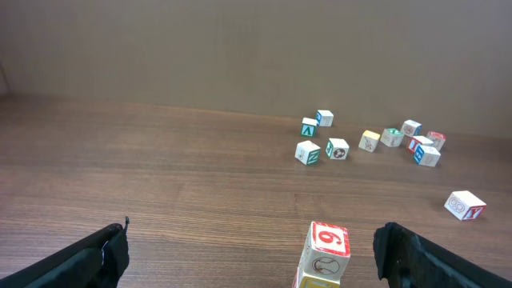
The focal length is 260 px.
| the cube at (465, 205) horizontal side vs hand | Right. |
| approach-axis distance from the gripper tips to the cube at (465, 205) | 22cm. |
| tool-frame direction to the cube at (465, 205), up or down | Down. |
